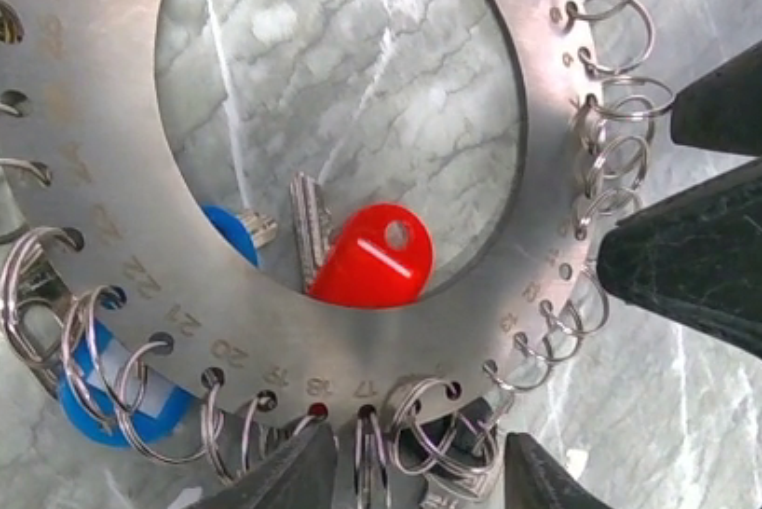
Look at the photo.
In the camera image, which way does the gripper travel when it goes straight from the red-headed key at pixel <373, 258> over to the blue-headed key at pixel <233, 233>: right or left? left
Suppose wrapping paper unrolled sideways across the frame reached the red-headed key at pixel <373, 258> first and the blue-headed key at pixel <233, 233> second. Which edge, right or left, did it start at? right
